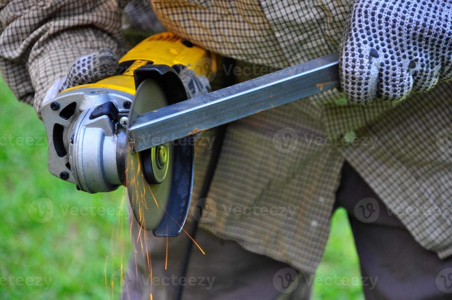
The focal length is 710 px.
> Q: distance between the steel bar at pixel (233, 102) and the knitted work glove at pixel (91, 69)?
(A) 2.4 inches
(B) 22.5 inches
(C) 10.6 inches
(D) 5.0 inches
(D)
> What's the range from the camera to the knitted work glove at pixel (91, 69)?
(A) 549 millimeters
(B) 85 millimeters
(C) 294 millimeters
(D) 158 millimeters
(A)
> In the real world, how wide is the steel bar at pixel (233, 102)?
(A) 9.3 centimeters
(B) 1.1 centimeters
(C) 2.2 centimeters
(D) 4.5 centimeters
(C)
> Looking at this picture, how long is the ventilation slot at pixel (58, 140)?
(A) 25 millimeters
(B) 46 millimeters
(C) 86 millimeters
(A)
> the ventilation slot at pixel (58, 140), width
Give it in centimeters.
0.7 centimeters
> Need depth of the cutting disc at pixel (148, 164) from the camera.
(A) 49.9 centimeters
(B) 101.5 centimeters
(A)
